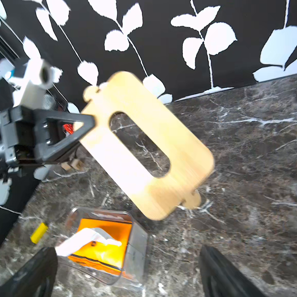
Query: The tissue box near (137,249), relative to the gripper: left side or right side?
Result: Looks like right.
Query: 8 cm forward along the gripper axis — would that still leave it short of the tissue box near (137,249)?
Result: Yes.
